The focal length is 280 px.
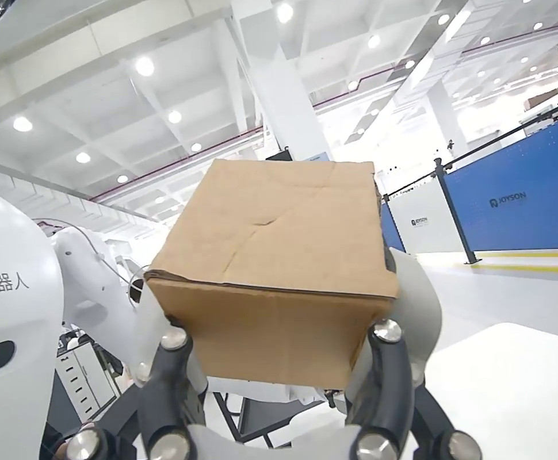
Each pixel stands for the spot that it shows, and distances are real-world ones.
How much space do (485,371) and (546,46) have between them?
708.0cm

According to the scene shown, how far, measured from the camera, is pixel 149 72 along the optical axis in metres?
3.521

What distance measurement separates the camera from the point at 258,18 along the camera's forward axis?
282.2 cm

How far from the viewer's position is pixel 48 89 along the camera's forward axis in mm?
2922

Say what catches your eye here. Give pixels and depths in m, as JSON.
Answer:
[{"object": "carton", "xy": [276, 272], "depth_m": 0.087}]

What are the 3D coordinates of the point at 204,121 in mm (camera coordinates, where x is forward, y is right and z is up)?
(4839, -1289, 1775)

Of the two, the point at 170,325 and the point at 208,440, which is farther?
the point at 170,325

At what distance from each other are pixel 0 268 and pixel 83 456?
0.732 feet

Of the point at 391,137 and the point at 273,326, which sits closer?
the point at 273,326

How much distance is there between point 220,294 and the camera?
0.085 m

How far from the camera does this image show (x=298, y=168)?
12.9cm

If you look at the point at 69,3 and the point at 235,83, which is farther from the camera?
the point at 235,83

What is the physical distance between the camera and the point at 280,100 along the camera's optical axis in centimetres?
329.4

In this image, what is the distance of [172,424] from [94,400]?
8.192ft

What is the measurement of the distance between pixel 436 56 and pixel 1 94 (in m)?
5.950

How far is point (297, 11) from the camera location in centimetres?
338.0

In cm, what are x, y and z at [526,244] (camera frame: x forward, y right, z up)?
(218.3, 202.1, -11.9)

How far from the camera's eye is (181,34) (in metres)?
2.998
